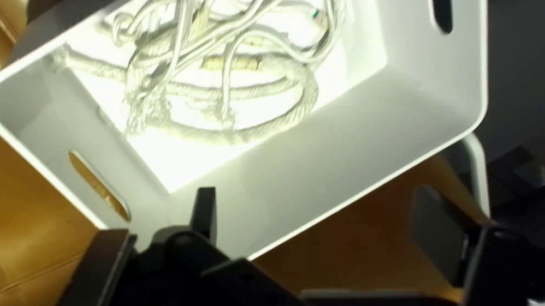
how far is pixel x=208, y=32 from pixel x=531, y=219 in real life
Tell me briefly.
It's about 1.077 m.
Depth estimate for pixel x=171, y=127, please. Tell me briefly.
About 0.484 m.
Which one is farther, camera-wise: pixel x=407, y=94 or pixel x=120, y=90? Tell me briefly.
pixel x=407, y=94
Which one is farther, camera-wise: pixel x=531, y=219 or pixel x=323, y=55? Tell me briefly.
Pixel x=531, y=219 is the farther one.
Estimate the distance from the camera to pixel x=208, y=32. Tell me briefly.
It's 0.431 m away.
At what distance from the camera does pixel x=371, y=255 appear? Tell me briefly.
I'd say 0.486 m.
Pixel x=323, y=55 and pixel x=120, y=90: distance? Tell me briefly.
It's about 0.241 m.
